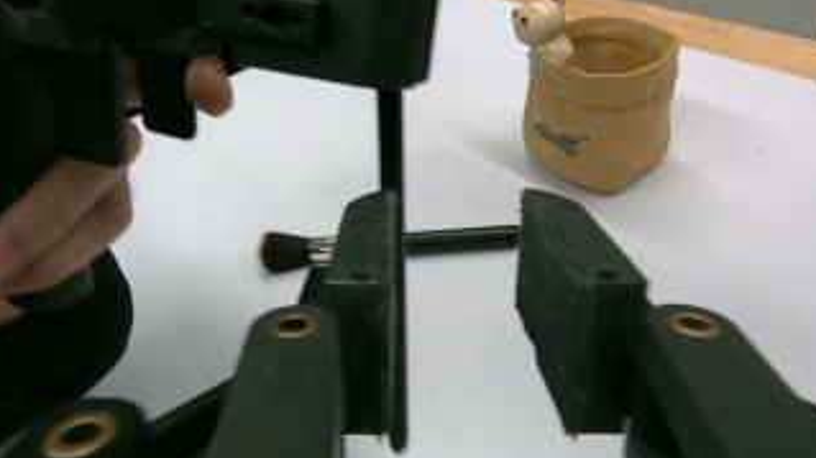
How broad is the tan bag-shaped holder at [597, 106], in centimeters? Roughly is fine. 8
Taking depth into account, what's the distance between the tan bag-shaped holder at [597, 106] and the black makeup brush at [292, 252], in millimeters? 182
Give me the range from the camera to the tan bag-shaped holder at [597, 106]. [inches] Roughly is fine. 11
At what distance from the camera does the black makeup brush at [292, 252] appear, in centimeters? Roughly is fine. 31
